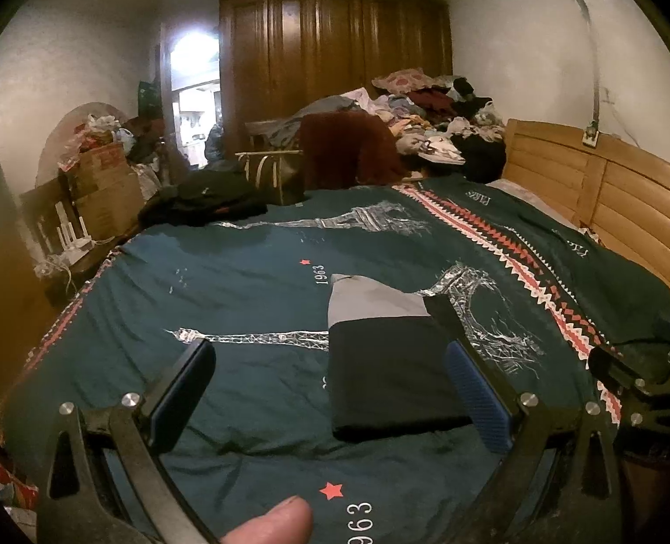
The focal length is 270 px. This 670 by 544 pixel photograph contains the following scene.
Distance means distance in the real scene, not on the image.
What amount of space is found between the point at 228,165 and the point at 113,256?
616 mm

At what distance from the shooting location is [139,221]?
0.948 meters

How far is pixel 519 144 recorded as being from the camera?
1.104 meters

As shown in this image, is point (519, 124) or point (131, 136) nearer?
point (519, 124)

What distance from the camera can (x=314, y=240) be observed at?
83.6 centimetres

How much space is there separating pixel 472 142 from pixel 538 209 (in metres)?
0.612

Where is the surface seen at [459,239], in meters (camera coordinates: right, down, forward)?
(0.395, -0.104, 0.790)

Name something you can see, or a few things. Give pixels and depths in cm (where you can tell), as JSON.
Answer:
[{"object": "wooden headboard", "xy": [604, 196]}, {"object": "folded black garment", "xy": [389, 371], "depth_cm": 39.0}, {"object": "wooden wardrobe", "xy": [333, 69], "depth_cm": 156.7}, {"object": "dark green bedspread", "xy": [254, 296], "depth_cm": 59.0}]

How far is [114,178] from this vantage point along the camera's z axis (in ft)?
3.904

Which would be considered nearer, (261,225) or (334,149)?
(261,225)

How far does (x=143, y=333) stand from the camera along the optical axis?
451mm

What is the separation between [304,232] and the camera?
0.885 meters

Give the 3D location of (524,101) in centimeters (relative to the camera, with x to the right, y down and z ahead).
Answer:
(106.9, -94.5, 98.9)

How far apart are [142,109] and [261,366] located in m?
2.696

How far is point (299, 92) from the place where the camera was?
1.643 meters

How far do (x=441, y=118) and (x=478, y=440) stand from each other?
5.684 ft

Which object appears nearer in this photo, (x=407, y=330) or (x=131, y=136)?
(x=407, y=330)

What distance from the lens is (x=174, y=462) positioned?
25.3 centimetres
